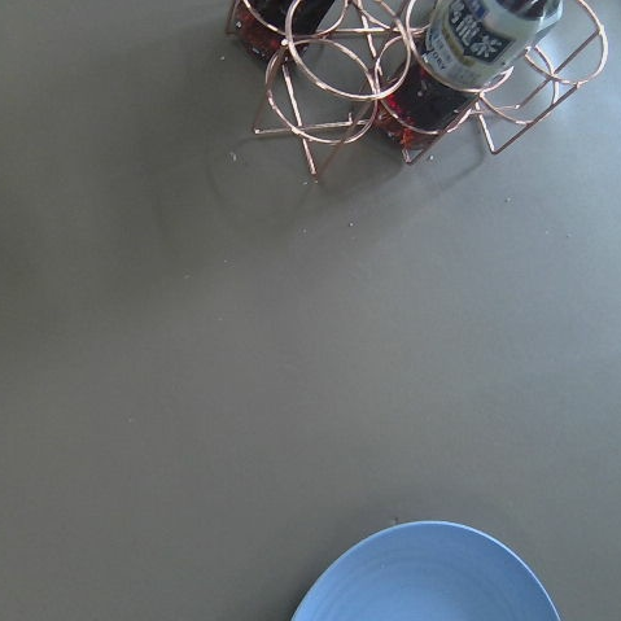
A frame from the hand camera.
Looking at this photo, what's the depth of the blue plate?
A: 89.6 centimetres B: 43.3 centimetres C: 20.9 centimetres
B
